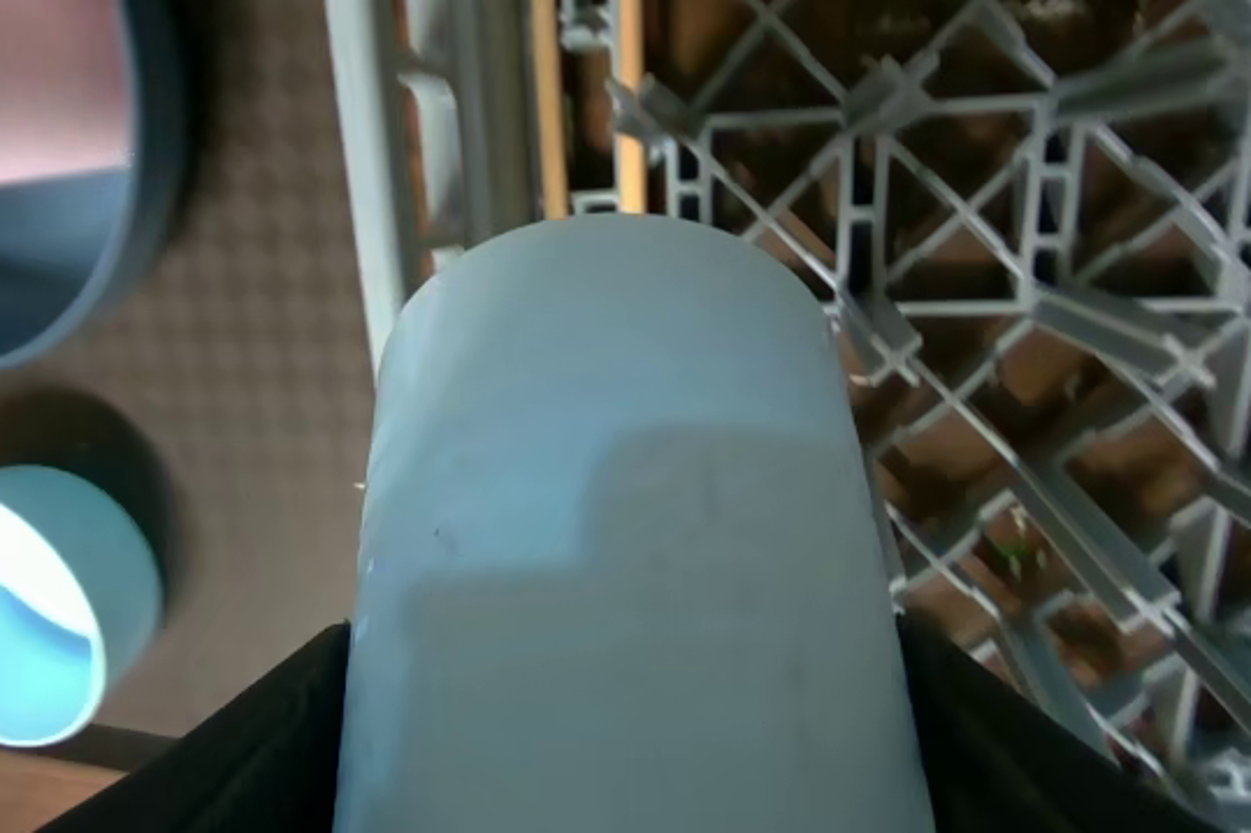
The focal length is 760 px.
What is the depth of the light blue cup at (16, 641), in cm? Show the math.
True size ≈ 11.9 cm
Edges: (16, 467), (16, 745)
Size in pixels = 745 - 467 = 278 px
Distance from the camera = focal length × true size / size in pixels = 760 × 11.9 / 278 = 32.5 cm
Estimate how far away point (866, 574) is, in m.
0.082
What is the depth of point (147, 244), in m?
0.256
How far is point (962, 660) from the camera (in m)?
0.081
